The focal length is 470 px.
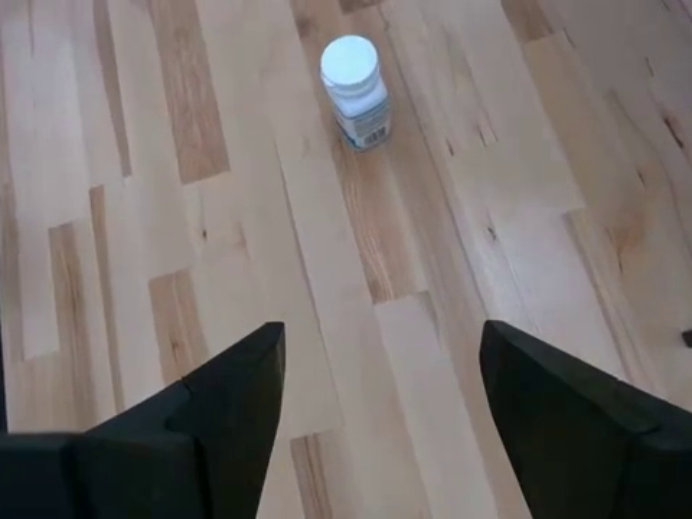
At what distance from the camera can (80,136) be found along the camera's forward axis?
442mm

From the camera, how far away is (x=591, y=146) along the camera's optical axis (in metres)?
0.367

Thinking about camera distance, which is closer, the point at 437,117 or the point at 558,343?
the point at 558,343

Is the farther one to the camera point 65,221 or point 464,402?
point 65,221

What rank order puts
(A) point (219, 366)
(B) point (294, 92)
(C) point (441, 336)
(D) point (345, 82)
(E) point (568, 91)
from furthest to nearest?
(B) point (294, 92)
(E) point (568, 91)
(C) point (441, 336)
(D) point (345, 82)
(A) point (219, 366)

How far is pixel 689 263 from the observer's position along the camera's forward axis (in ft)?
1.100

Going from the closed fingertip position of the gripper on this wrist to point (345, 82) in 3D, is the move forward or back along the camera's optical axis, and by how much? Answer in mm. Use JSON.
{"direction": "forward", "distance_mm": 208}

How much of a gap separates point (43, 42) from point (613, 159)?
555 millimetres

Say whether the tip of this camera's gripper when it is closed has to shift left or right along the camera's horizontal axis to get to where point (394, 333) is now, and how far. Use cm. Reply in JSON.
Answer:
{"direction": "right", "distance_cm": 2.7}

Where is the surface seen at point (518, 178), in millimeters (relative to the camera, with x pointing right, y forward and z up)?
(136, 370, 64)

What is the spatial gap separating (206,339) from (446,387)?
19.1 centimetres

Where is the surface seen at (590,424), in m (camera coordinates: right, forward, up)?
(0.035, 0.066, -0.024)

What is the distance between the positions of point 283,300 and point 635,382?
26.1cm

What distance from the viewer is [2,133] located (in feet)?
1.502

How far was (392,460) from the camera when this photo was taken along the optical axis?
33.3 cm

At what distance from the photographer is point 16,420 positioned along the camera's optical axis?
38.3cm

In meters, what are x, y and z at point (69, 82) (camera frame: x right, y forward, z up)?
(-0.276, 0.461, 0.176)

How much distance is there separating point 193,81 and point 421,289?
28.8 centimetres

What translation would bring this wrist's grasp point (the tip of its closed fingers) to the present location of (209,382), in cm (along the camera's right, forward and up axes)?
(-3.1, -3.6, 0.0)

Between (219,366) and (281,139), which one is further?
(281,139)

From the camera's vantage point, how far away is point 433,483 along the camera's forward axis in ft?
1.065

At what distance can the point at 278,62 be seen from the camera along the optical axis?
429mm

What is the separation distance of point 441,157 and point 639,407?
1.105 feet

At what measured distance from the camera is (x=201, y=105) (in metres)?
0.430

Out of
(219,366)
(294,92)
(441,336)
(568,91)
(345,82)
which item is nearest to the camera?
(219,366)

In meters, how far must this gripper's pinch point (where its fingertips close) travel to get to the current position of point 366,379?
0.250

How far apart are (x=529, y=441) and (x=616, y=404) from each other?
2.2 centimetres
